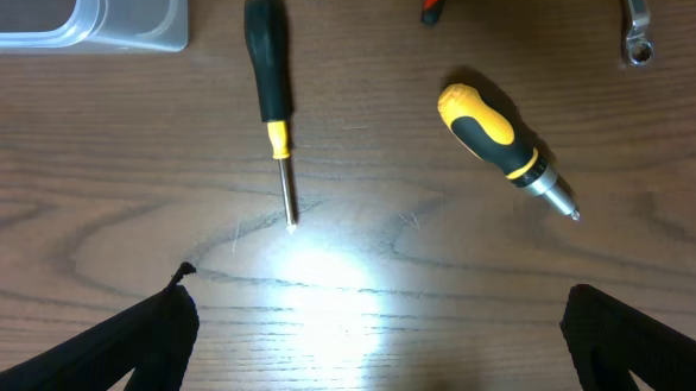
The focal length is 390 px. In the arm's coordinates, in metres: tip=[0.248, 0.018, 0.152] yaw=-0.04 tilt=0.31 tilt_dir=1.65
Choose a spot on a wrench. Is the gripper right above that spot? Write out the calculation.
Wrench: at (637, 46)
Where the gripper would land: (386, 197)
Offset right in the picture ≈ 0.151 m
Offset up in the picture ≈ 0.096 m
Picture right, in the arm's axes = (cos(yaw), sin(yaw)) = (cos(-0.04), sin(-0.04)) = (0.999, -0.040)
Picture up, in the arm's axes = (-sin(yaw), cos(yaw)) = (0.040, 0.999)
Move = offset right × picture right + offset up × picture up = 0.151 × (0.999, -0.040) + 0.096 × (0.040, 0.999) = (0.155, 0.090) m
New position = tip + move = (0.248, 0.018) + (0.155, 0.090) = (0.403, 0.108) m
Length of the move = √(0.155² + 0.090²) = 0.179 m
Lined up (within 0.02 m)? 0.179 ≥ 0.02, so no
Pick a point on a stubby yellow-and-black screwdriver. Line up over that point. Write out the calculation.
Stubby yellow-and-black screwdriver: at (479, 125)
Where the gripper would land: (386, 197)
Offset right in the picture ≈ 0.053 m
Offset up in the picture ≈ 0.048 m
Picture right, in the arm's axes = (cos(yaw), sin(yaw)) = (cos(-0.04), sin(-0.04)) = (0.999, -0.040)
Picture up, in the arm's axes = (-sin(yaw), cos(yaw)) = (0.040, 0.999)
Move = offset right × picture right + offset up × picture up = 0.053 × (0.999, -0.040) + 0.048 × (0.040, 0.999) = (0.055, 0.046) m
New position = tip + move = (0.248, 0.018) + (0.055, 0.046) = (0.303, 0.064) m
Length of the move = √(0.055² + 0.046²) = 0.072 m
Lined up before moving (within 0.02 m)? 0.072 ≥ 0.02, so no
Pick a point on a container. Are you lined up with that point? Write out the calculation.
Container: at (77, 6)
Where the gripper would land: (386, 197)
Offset right in the picture ≈ -0.123 m
Offset up in the picture ≈ 0.093 m
Picture right, in the arm's axes = (cos(yaw), sin(yaw)) = (cos(-0.04), sin(-0.04)) = (0.999, -0.040)
Picture up, in the arm's axes = (-sin(yaw), cos(yaw)) = (0.040, 0.999)
Move = offset right × picture right + offset up × picture up = -0.123 × (0.999, -0.040) + 0.093 × (0.040, 0.999) = (-0.119, 0.098) m
New position = tip + move = (0.248, 0.018) + (-0.119, 0.098) = (0.129, 0.116) m
Length of the move = √((-0.119)² + 0.098²) = 0.154 m
Lined up (within 0.02 m)? 0.154 ≥ 0.02, so no
